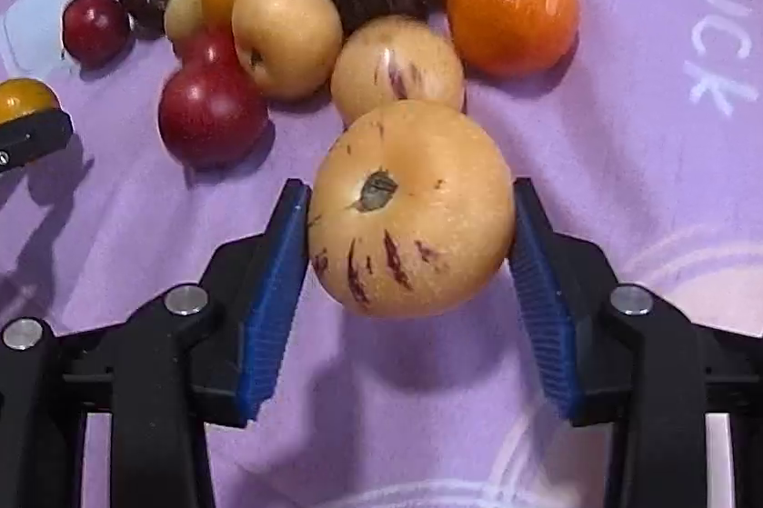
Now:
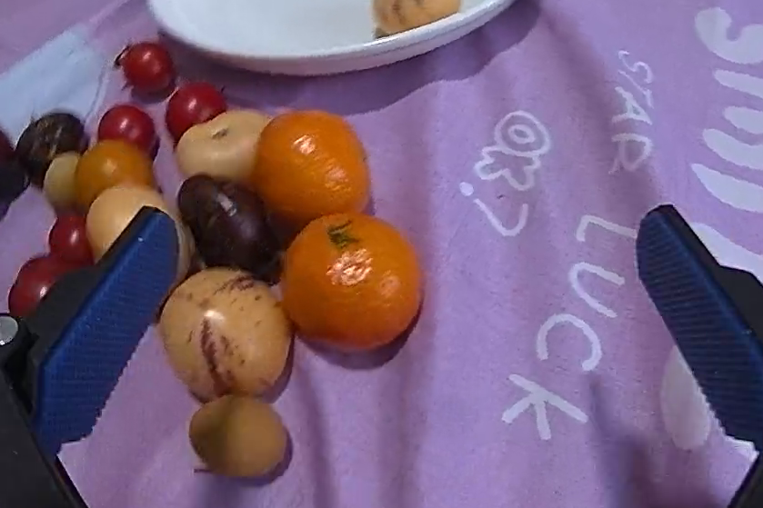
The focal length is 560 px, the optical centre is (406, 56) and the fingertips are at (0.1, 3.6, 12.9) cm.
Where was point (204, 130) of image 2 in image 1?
out of view
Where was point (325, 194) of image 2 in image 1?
out of view
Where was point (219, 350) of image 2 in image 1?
[408, 78]
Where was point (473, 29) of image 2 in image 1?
out of view
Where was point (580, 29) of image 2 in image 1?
out of view
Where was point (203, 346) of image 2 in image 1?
[391, 78]
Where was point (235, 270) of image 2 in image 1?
[402, 14]
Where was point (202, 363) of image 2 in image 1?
[391, 96]
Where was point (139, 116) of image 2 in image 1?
out of view
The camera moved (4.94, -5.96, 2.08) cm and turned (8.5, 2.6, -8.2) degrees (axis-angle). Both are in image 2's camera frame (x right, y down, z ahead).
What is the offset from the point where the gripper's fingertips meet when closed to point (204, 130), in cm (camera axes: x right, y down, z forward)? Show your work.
In image 1: out of view, so can't triangulate
Depth by eye: about 22.8 cm
Right of the camera: about -8.7 cm
Down from the camera: about 3.2 cm
Offset = (right, down, depth) - fingertips = (-8.7, 3.2, 22.8) - (0.1, 3.6, 12.9) = (-8.8, -0.4, 9.9) cm
Would closing now pinch that exact spot? no
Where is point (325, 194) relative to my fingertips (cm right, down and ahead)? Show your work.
In image 1: out of view, so can't triangulate
Depth by eye: about 18.8 cm
Right of the camera: about -2.8 cm
Down from the camera: about 4.8 cm
Offset = (right, down, depth) - fingertips = (-2.8, 4.8, 18.8) - (0.1, 3.6, 12.9) = (-2.9, 1.2, 5.9) cm
Would closing now pinch that exact spot? no
